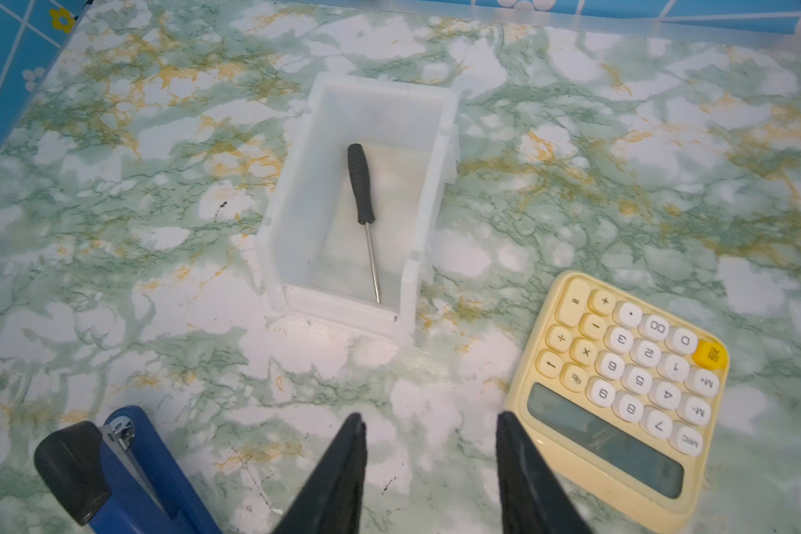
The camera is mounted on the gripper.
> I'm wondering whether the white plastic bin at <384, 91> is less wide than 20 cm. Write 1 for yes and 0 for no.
1
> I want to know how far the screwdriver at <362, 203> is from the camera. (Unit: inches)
12.3 in
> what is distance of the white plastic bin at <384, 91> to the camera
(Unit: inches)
10.6 in
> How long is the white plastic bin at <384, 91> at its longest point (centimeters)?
18.2 cm
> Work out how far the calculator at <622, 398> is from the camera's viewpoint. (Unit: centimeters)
23.4 cm
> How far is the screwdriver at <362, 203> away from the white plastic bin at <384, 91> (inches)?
3.7 in
